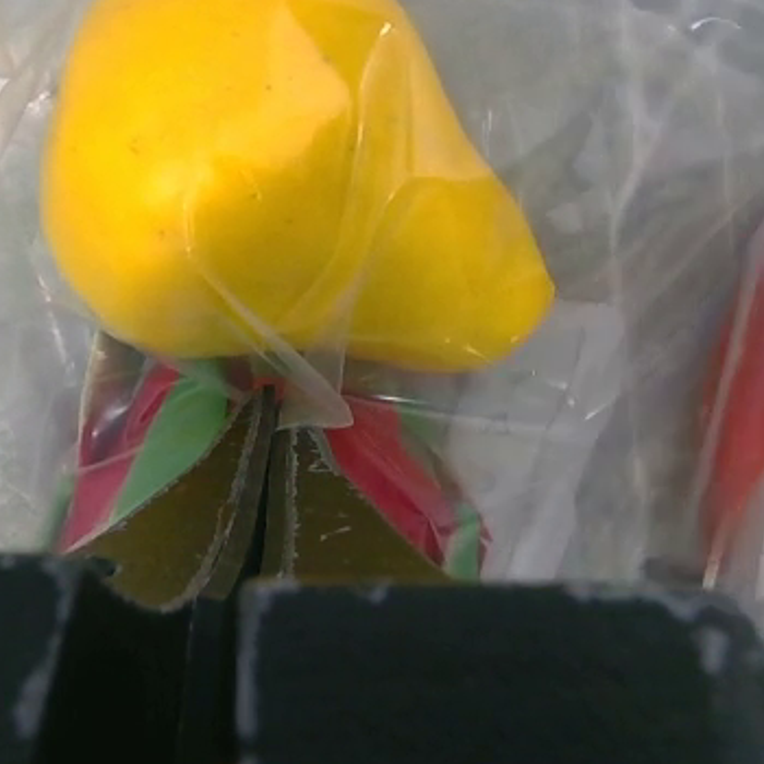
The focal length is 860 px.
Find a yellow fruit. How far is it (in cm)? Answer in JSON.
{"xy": [267, 177], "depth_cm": 11.7}
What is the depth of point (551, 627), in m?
0.032
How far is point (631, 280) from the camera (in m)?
0.206
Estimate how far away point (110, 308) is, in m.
0.125
